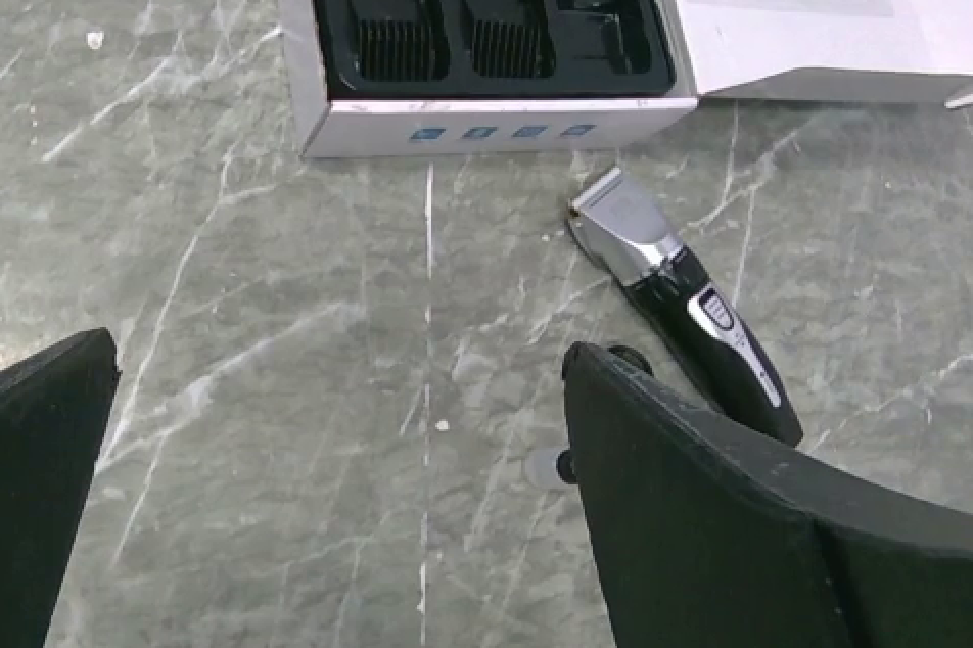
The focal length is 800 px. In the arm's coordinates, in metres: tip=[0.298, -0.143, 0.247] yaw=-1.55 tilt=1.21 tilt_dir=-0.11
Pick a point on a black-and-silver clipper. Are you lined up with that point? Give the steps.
Black-and-silver clipper: pixel (620, 225)
Where the gripper would land if it went straight down: (186, 448)
Gap right in the image ≈ 0.211 m
Gap up in the image ≈ 0.120 m
Image right, in the arm's axes = (cos(yaw), sin(yaw)) = (cos(-1.55), sin(-1.55)) = (0.021, -1.000)
Image up, in the arm's axes = (-sin(yaw), cos(yaw)) = (1.000, 0.021)
Move = gap right * image right + gap up * image up = 0.211 * (0.021, -1.000) + 0.120 * (1.000, 0.021) = (0.124, -0.208) m
Target = tip + move = (0.298, -0.143) + (0.124, -0.208) = (0.422, -0.351) m
Distance to move = sqrt(0.124^2 + (-0.208)^2) = 0.242 m
Lined up (within 0.02 m)? 0.242 >= 0.02, so no
